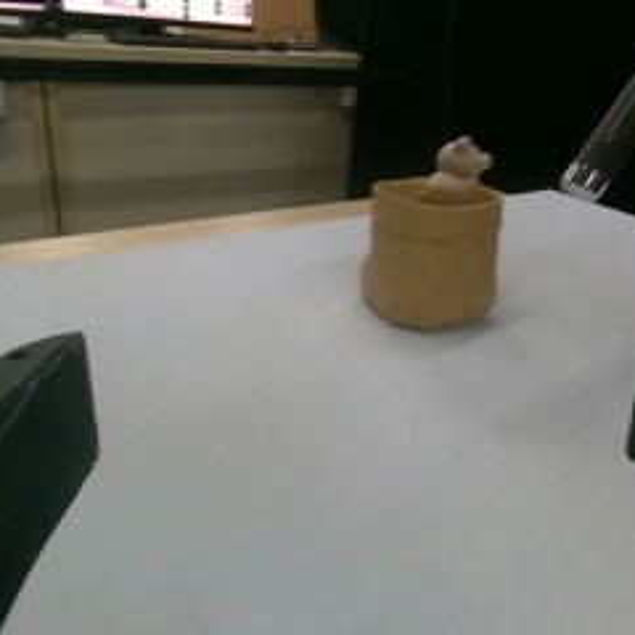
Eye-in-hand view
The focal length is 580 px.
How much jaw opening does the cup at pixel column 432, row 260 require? 2.9 inches, roughly.
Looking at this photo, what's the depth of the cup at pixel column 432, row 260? The cup at pixel column 432, row 260 sits about 12.7 inches away.
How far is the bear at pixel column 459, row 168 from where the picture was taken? It's roughly 13.7 inches from the lens.
